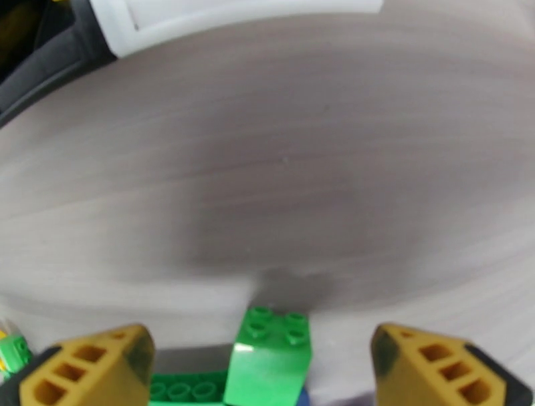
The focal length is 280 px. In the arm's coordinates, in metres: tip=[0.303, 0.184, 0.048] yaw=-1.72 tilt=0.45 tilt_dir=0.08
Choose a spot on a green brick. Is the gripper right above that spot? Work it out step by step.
Green brick: at (271, 354)
Spot straight below the gripper: (275, 321)
Error right in the image ~ -0.001 m
Error up in the image ~ -0.009 m
Image right, in the arm's axes = (cos(yaw), sin(yaw)) = (cos(-1.72), sin(-1.72)) = (-0.149, -0.989)
Image up, in the arm's axes = (-sin(yaw), cos(yaw)) = (0.989, -0.149)
Move = error right * image right + error up * image up = -0.001 * (-0.149, -0.989) + (-0.009) * (0.989, -0.149) = (-0.009, 0.002) m
New position = tip + move = (0.303, 0.184) + (-0.009, 0.002) = (0.294, 0.186) m
Length of the move = sqrt((-0.009)**2 + 0.002**2) = 0.009 m
Lined up (within 0.02 m)? 0.009 < 0.02, so yes
